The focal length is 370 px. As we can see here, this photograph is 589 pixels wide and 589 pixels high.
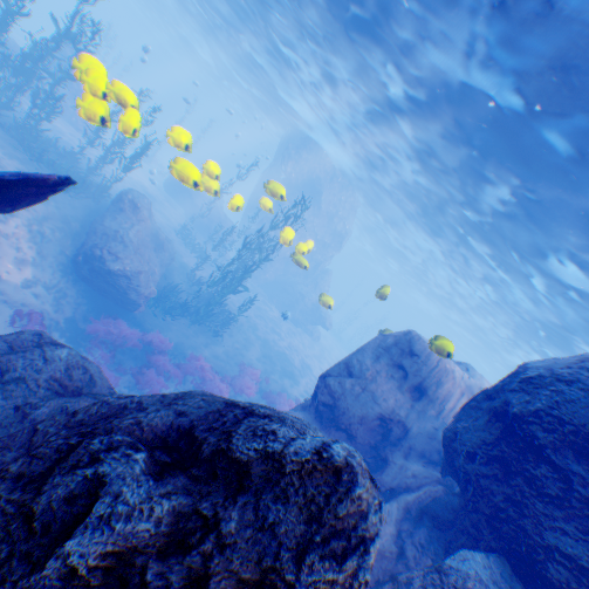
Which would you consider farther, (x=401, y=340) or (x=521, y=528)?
(x=401, y=340)

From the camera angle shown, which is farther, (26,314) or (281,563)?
(26,314)

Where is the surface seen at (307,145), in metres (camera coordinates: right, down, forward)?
(1.14, -12.98, 32.65)

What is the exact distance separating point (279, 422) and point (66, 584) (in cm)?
150

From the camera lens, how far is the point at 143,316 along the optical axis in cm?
1692

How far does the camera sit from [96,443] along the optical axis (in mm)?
2330

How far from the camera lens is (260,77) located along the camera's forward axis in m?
30.5

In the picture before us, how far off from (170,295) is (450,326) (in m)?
46.7

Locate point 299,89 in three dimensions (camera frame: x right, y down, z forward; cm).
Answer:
(32, -1355, 2474)

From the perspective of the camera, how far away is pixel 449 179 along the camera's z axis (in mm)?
17288

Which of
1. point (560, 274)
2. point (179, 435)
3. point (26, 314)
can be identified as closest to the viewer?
point (179, 435)

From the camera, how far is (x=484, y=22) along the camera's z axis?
355 inches

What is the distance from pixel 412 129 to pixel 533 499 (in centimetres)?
1522

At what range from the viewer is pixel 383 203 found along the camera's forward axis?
30301mm

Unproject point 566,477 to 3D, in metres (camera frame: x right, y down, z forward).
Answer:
(3.52, 2.36, 4.79)

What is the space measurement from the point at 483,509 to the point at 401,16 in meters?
12.9

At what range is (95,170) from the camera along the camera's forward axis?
19.4 m

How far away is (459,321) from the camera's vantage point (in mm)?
45590

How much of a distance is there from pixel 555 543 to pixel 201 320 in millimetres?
16942

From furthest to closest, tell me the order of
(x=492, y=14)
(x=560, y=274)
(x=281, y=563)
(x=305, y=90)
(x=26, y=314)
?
(x=305, y=90) > (x=560, y=274) > (x=26, y=314) > (x=492, y=14) > (x=281, y=563)

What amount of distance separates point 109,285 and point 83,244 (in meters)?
2.22

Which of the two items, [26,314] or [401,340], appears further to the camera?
[26,314]

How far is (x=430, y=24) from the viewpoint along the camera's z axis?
1049 cm
